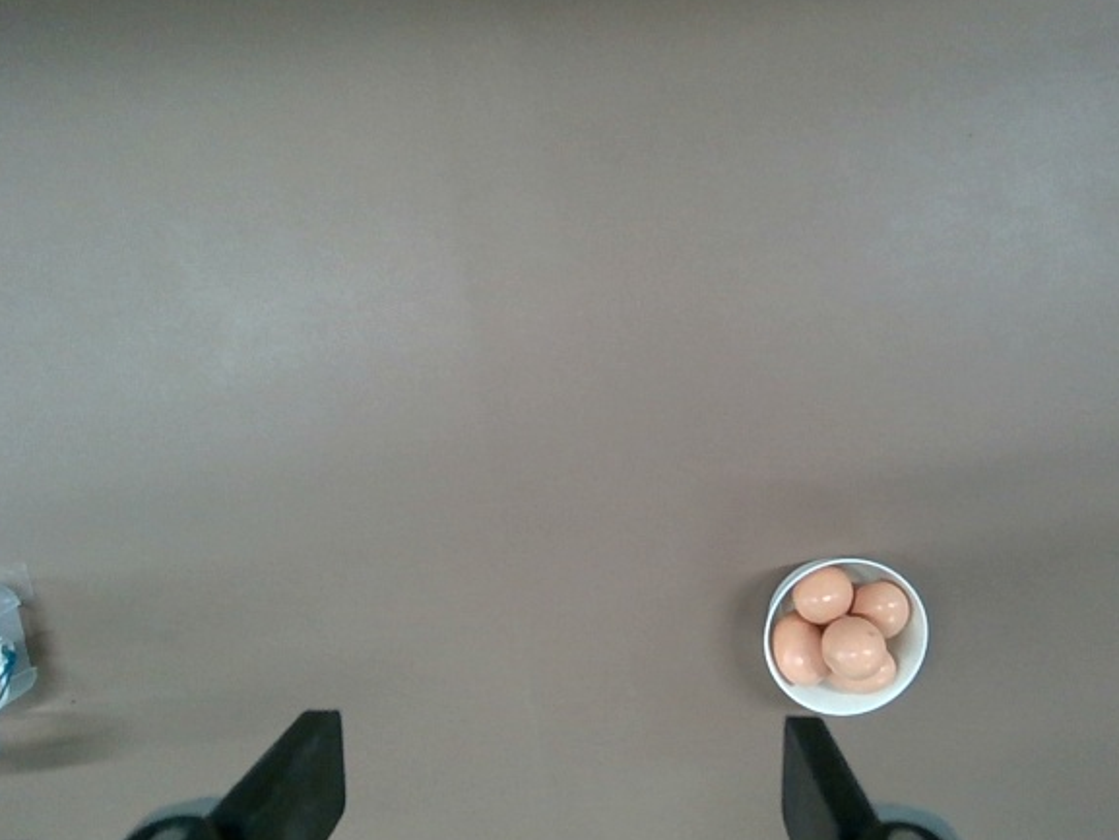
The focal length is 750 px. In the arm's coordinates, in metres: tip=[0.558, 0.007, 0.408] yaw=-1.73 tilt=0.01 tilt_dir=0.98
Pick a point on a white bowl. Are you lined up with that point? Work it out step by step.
White bowl: at (823, 699)
Where the gripper would land: (607, 479)
Error right in the image ≈ 0.155 m
Error up in the image ≈ -0.159 m
Image right, in the arm's axes = (cos(yaw), sin(yaw)) = (cos(-1.73), sin(-1.73)) = (-0.159, -0.987)
Image up, in the arm's axes = (-sin(yaw), cos(yaw)) = (0.987, -0.159)
Move = error right · image right + error up · image up = 0.155 · (-0.159, -0.987) + (-0.159) · (0.987, -0.159) = (-0.182, -0.128) m
Goal = tip + move = (0.558, 0.007) + (-0.182, -0.128) = (0.376, -0.121) m
Distance to move = √((-0.182)² + (-0.128)²) = 0.223 m
Lined up (within 0.02 m)? 0.223 ≥ 0.02, so no
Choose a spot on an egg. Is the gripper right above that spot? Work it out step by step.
Egg: at (798, 639)
Where the gripper would land: (607, 479)
Error right in the image ≈ 0.136 m
Error up in the image ≈ -0.113 m
Image right, in the arm's axes = (cos(yaw), sin(yaw)) = (cos(-1.73), sin(-1.73)) = (-0.159, -0.987)
Image up, in the arm's axes = (-sin(yaw), cos(yaw)) = (0.987, -0.159)
Move = error right · image right + error up · image up = 0.136 · (-0.159, -0.987) + (-0.113) · (0.987, -0.159) = (-0.133, -0.116) m
Goal = tip + move = (0.558, 0.007) + (-0.133, -0.116) = (0.425, -0.109) m
Distance to move = √((-0.133)² + (-0.116)²) = 0.176 m
Lined up (within 0.02 m)? 0.176 ≥ 0.02, so no
